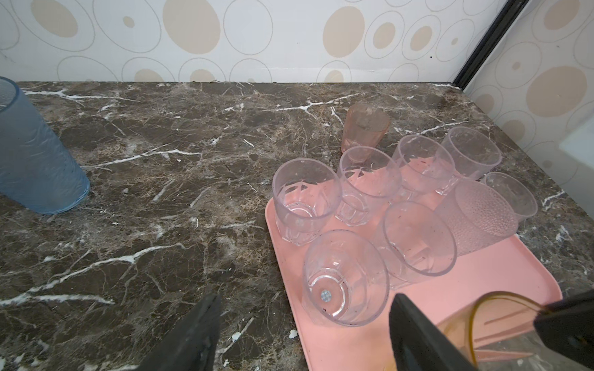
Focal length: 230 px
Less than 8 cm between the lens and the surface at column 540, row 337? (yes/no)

no

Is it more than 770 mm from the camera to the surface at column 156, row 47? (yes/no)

no

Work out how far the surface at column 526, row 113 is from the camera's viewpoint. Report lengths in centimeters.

56.5 cm

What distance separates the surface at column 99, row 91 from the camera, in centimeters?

45.2 cm

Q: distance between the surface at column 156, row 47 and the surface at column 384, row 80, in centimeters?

57.8 cm

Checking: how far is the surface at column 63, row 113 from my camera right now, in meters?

0.411 m

